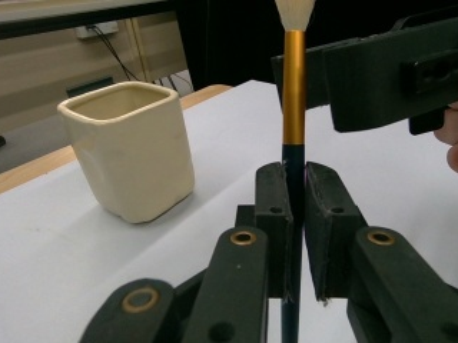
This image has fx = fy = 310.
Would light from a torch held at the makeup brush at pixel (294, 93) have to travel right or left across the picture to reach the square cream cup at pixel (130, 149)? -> left
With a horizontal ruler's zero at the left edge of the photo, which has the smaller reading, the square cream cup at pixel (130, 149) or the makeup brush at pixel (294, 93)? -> the square cream cup
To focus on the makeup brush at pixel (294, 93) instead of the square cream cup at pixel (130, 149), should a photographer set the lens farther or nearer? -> nearer
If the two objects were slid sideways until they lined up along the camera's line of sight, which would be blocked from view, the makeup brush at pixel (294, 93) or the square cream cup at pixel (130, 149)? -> the square cream cup
